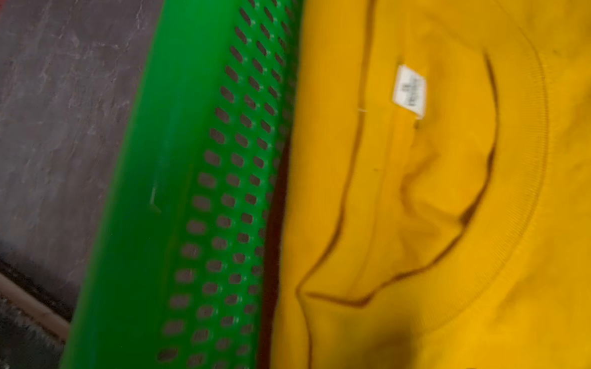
What is the distance between the camera and point (509, 225) in mm? A rough figure will do.
Approx. 111 millimetres.
For this image, determine the depth of point (492, 351). Use mm. A rough figure will do.
Approx. 106 millimetres.
Measure how far point (19, 196) and point (557, 56) are from each other. Use mm. A rough figure will do.
Approx. 325 millimetres.
How far is point (340, 128) away from point (492, 351) in mm? A rough figure will do.
Approx. 92 millimetres.
please estimate depth for point (340, 128)
Use mm. A rough figure will do.
Approx. 120 millimetres.
I'm wondering how far point (509, 225) is from point (551, 144). Use mm. A rough figure will do.
Approx. 34 millimetres.
Find the depth of point (557, 56). Use mm. A rough figure will do.
Approx. 118 millimetres.
point (551, 144) vs point (19, 196), which is further away
Point (19, 196).
